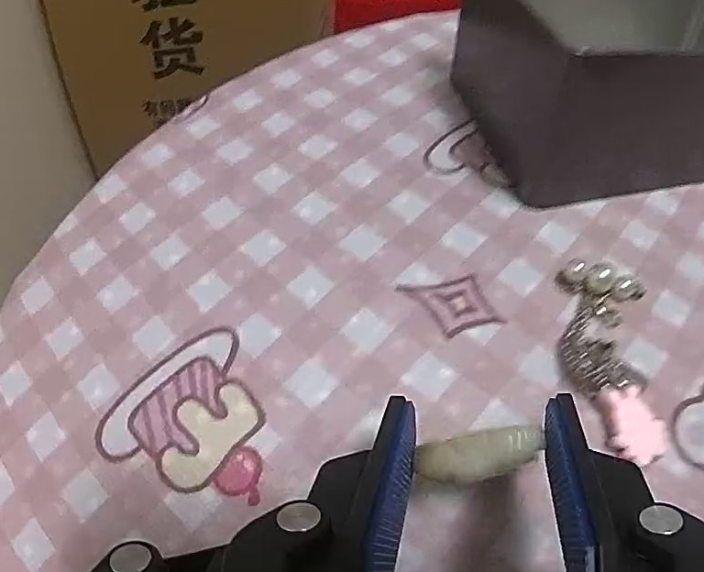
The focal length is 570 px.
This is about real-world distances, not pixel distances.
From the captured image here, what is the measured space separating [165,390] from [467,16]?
18.4 centimetres

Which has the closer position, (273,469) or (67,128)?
(273,469)

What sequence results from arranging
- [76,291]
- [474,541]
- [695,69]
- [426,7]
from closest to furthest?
[474,541] → [695,69] → [76,291] → [426,7]

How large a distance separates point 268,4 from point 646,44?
2.357 feet

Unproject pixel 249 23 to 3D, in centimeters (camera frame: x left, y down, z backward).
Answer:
(16.9, -38.2, -77.5)

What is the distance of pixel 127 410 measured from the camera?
0.522ft

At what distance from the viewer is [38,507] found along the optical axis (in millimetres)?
140

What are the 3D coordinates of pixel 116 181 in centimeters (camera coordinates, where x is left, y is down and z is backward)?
(9.9, -4.1, -21.8)

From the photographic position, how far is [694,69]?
0.156 metres

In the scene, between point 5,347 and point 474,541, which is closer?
point 474,541

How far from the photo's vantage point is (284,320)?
0.176 metres

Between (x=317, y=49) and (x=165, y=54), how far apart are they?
0.654m

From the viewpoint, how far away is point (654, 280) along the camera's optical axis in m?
0.178

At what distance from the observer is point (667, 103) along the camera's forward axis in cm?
16.7

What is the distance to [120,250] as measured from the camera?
196 millimetres

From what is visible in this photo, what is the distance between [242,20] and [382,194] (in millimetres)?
691

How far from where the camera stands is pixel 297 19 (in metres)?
0.766

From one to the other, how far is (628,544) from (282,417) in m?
0.105

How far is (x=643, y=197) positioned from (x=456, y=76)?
99 millimetres

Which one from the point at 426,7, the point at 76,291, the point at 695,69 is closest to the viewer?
the point at 695,69

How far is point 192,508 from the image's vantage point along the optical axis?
0.464ft

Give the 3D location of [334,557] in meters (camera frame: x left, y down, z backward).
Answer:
(0.004, 0.039, -0.077)
